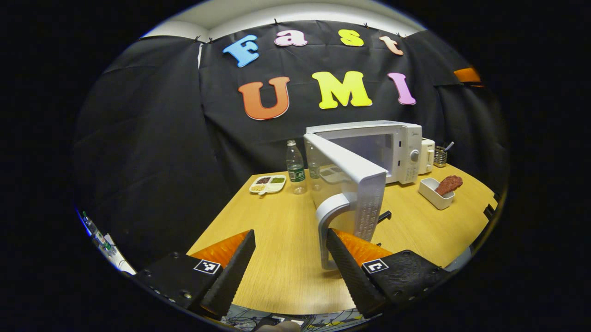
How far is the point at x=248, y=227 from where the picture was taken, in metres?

around 0.383 metres

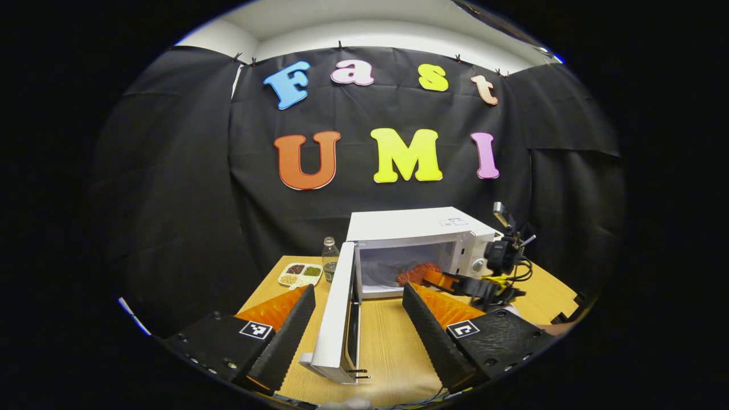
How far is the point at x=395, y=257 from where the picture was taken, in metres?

around 0.654 metres

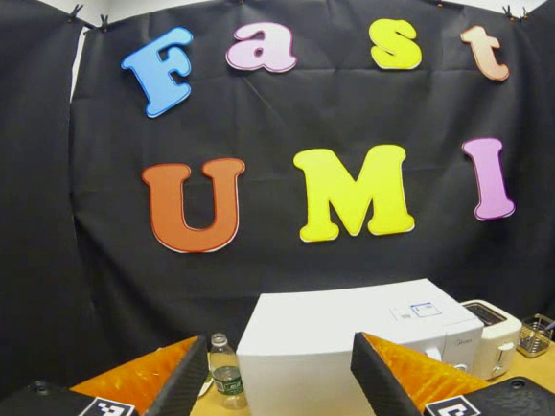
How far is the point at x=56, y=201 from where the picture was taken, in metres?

around 0.771 metres

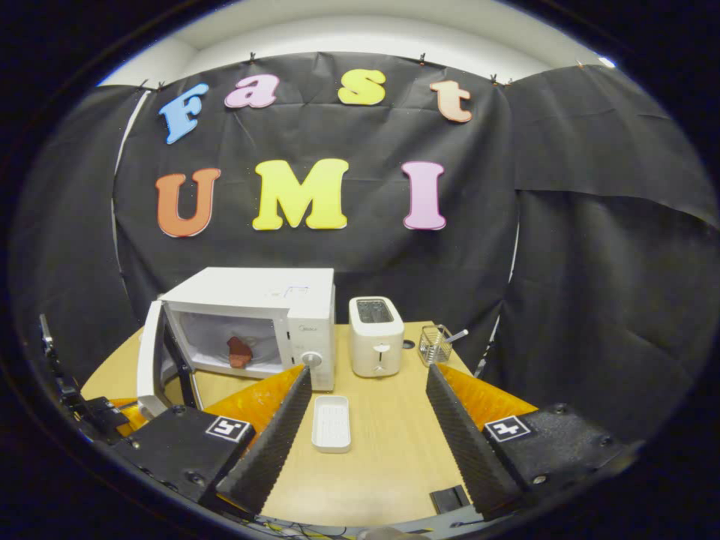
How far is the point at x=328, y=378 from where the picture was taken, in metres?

around 0.473 metres

